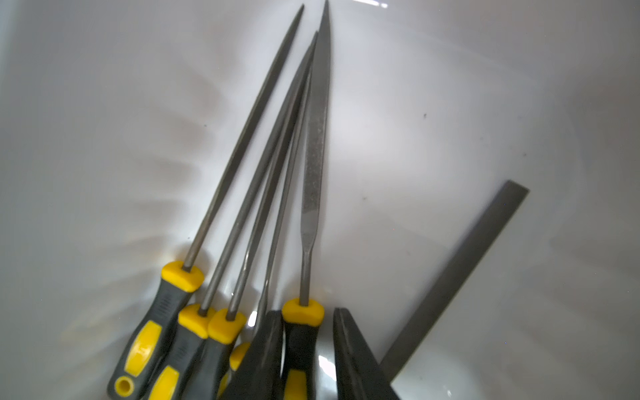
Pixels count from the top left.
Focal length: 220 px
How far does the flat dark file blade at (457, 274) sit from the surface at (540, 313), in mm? 33 mm
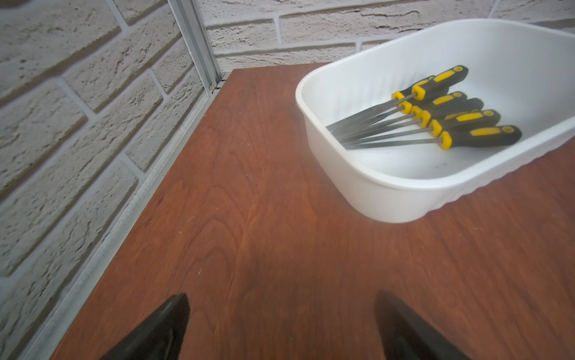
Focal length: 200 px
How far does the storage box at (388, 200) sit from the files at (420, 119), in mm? 148 mm
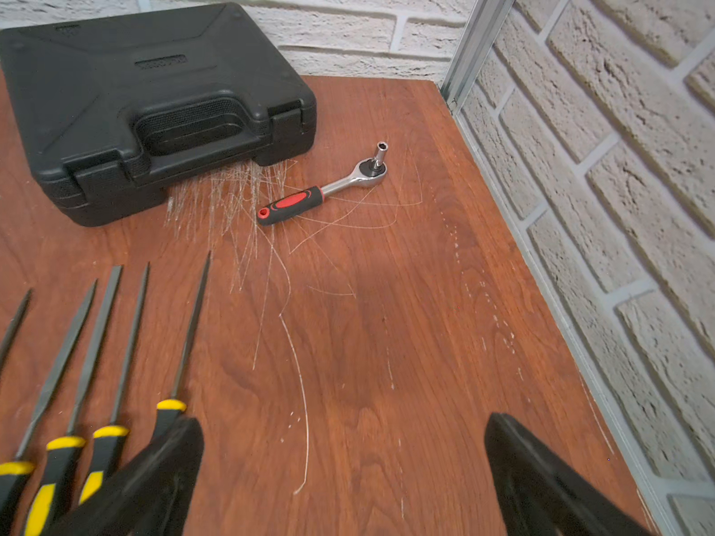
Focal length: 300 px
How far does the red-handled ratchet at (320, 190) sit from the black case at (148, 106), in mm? 158 mm
